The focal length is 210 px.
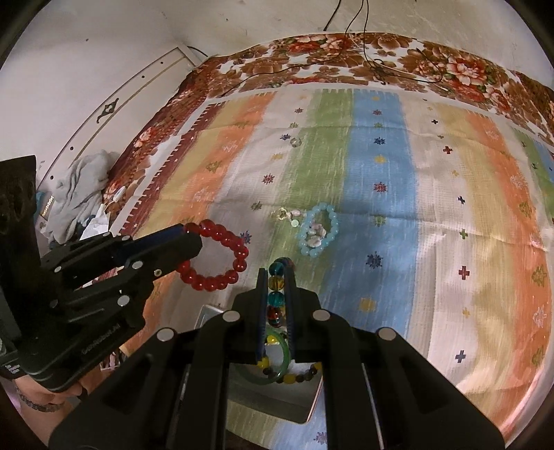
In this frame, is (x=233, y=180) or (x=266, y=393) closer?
(x=266, y=393)

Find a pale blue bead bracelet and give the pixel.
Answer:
(319, 230)

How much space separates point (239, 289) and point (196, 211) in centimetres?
18.1

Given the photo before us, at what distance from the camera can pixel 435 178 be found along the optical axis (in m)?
0.274

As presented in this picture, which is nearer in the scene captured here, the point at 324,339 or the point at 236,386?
the point at 324,339

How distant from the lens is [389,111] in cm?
38.9

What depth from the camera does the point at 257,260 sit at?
0.299 meters

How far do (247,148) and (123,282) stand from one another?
1.305ft

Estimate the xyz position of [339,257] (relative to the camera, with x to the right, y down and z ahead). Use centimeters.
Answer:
(8.2, 4.3, 26.9)

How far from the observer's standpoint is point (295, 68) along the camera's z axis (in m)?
0.613

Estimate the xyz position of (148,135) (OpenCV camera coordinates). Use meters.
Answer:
(-0.497, -0.340, 0.660)

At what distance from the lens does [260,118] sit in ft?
1.600

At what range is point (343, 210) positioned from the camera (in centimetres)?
30.0

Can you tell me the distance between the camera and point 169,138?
0.594m

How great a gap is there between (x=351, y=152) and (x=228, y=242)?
293 mm

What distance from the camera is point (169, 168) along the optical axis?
0.498 m

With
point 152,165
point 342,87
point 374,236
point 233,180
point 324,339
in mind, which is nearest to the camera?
point 324,339

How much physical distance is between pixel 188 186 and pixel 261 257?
24.9 cm

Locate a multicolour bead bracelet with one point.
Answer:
[277, 297]

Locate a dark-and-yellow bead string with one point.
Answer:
(294, 376)
